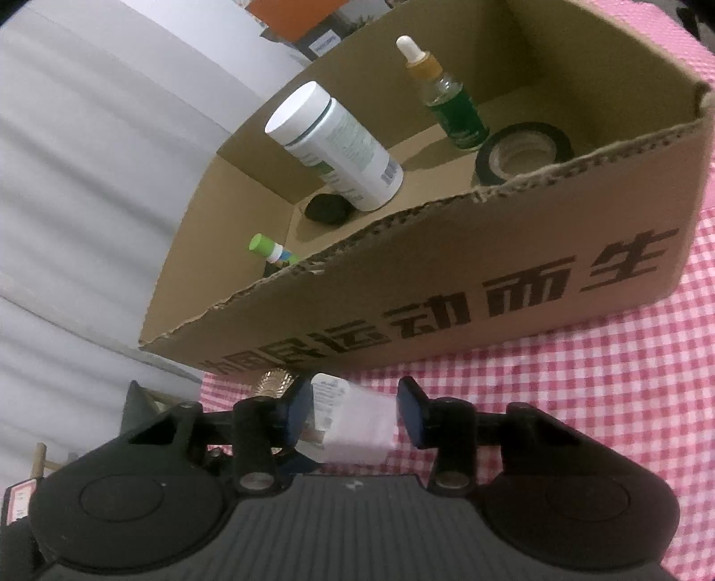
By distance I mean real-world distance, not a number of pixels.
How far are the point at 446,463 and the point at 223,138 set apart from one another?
1482 millimetres

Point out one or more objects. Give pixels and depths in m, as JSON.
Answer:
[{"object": "black tape roll", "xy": [523, 152], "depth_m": 0.184}, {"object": "adapter", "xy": [357, 423], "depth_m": 0.145}, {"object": "box", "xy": [491, 286], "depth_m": 0.104}, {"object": "green dropper bottle", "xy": [447, 103], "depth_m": 0.193}, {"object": "green-capped tube", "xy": [268, 250], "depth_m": 0.248}, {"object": "white jar", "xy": [335, 145], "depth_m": 0.216}]

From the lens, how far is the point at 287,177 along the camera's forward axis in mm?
332

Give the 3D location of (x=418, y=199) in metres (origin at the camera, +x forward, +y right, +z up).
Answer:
(0.239, 0.047, 0.081)

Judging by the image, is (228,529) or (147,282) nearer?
(228,529)

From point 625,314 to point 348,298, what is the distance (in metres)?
0.13

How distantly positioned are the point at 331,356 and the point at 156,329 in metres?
0.14

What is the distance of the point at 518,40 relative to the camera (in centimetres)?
17.2

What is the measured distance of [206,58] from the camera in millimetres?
940

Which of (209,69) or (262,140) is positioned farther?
(209,69)

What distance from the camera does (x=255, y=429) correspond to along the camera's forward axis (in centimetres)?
8.1

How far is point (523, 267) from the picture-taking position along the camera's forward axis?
91mm

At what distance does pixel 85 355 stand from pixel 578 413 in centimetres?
114.8

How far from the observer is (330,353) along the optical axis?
0.570 ft

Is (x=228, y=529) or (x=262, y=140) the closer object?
(x=228, y=529)

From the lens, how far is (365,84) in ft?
0.76

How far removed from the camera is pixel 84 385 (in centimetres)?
77.4

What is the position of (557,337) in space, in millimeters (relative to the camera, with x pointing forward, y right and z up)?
(140, 96, -14)
